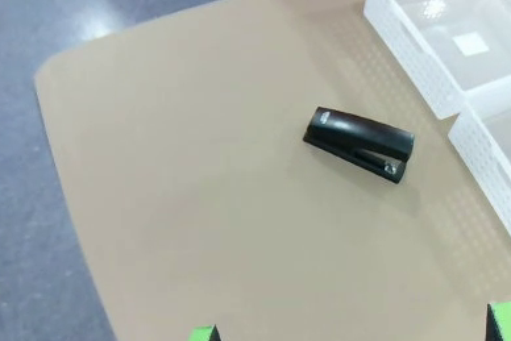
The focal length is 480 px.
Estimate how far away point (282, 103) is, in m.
0.551
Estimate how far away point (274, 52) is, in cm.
58.0
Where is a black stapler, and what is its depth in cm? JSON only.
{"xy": [376, 146], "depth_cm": 49.6}
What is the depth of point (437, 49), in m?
0.632
